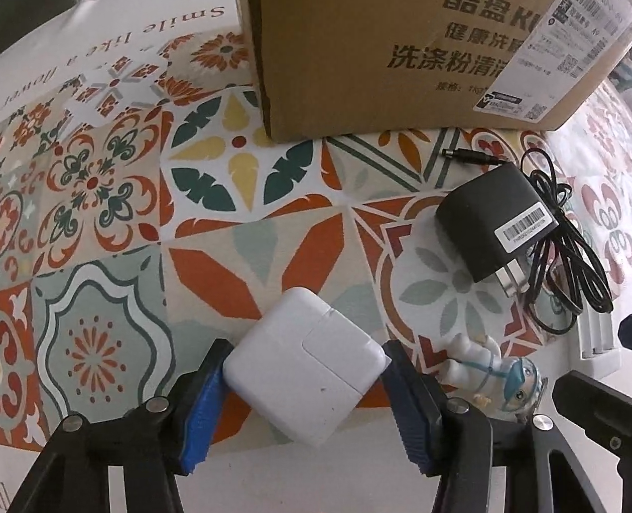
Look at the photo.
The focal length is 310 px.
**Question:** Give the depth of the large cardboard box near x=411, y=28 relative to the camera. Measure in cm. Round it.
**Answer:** 9

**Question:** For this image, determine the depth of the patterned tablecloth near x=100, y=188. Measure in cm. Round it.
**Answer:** 14

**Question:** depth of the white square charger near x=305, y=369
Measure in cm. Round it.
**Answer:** 9

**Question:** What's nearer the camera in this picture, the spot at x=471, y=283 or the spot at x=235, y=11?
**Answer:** spot at x=471, y=283

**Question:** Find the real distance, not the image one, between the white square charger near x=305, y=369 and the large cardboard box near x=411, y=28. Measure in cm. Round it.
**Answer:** 13

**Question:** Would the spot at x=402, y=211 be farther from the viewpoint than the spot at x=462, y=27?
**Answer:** yes

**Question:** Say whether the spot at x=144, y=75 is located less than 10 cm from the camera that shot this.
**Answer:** no

